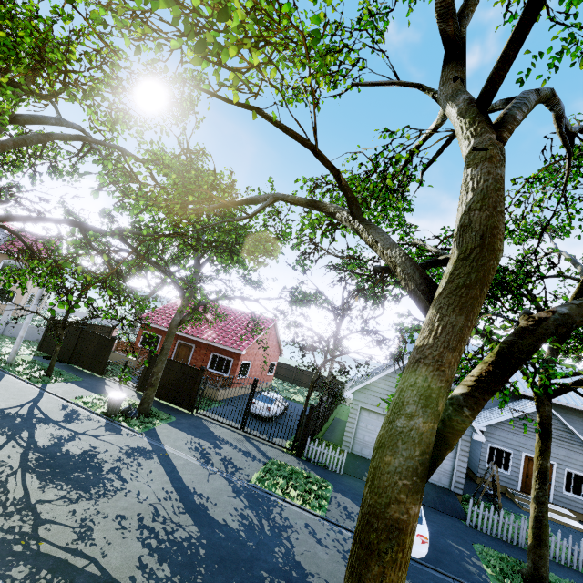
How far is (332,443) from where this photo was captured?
59.6ft

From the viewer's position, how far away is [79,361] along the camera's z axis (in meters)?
19.5

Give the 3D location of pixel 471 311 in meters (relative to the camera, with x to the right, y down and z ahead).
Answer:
(1.55, 0.18, 2.51)

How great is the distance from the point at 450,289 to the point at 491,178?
3.92 feet

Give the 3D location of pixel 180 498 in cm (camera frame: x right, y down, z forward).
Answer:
(-345, 646, 909)

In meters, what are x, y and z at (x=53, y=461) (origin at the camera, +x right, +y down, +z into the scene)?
(-7.48, 5.33, 9.15)

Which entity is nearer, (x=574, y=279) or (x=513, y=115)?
(x=513, y=115)

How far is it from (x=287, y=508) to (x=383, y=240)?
10.6 metres

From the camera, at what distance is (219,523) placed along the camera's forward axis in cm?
845

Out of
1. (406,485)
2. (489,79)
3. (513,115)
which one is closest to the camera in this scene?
(406,485)

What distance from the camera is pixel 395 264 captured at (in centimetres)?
340

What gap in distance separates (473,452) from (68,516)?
22251 mm

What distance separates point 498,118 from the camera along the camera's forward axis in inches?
134

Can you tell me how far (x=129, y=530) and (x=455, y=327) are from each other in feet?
30.2

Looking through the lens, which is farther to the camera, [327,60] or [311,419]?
[311,419]

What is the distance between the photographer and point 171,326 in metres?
15.5

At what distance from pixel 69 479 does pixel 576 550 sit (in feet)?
60.6

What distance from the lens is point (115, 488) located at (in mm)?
8680

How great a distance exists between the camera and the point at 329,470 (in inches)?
558

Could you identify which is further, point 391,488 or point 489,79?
point 489,79

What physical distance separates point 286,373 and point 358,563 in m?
37.6

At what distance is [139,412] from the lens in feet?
47.5

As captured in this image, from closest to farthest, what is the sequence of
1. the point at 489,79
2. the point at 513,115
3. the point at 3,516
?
the point at 489,79, the point at 513,115, the point at 3,516
